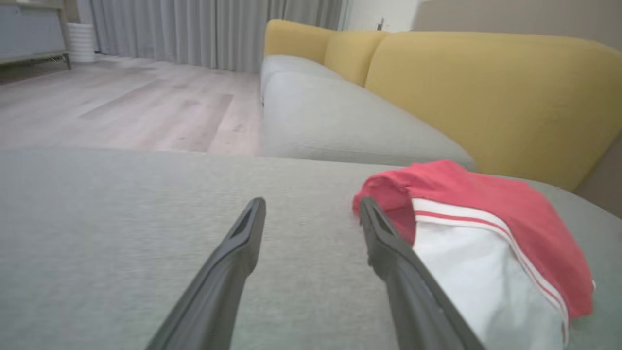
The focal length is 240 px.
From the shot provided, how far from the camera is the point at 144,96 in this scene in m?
1.640

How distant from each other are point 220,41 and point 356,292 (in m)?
3.564

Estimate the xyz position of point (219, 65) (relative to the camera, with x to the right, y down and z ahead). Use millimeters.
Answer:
(-1204, -1589, 3093)

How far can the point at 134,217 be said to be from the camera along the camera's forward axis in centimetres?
20.2

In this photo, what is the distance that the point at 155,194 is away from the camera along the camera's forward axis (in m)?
0.235

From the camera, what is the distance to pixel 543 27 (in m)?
0.812

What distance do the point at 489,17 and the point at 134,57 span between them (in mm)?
3624

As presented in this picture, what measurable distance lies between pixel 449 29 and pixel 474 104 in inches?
32.63

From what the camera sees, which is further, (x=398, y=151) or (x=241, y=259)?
(x=398, y=151)

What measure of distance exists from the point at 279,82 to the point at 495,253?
3.756 ft

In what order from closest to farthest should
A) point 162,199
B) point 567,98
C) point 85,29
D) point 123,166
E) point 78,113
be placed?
point 162,199, point 123,166, point 567,98, point 78,113, point 85,29

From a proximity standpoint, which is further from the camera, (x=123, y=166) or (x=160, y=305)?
(x=123, y=166)

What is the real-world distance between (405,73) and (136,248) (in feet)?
3.973

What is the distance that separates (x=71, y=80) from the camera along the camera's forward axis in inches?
66.50

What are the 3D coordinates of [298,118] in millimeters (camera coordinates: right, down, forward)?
(-35, -179, 627)

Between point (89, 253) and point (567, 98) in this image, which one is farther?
point (567, 98)

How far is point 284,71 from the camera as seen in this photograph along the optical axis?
1.340 m

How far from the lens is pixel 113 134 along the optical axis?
1085 mm

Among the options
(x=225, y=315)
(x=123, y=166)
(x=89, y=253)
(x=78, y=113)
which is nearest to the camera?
(x=225, y=315)

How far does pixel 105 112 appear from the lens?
1.284 meters

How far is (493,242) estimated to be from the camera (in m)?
0.141

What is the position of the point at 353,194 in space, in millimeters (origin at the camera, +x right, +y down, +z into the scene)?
(51, 10, 290)

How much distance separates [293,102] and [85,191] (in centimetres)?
61.2
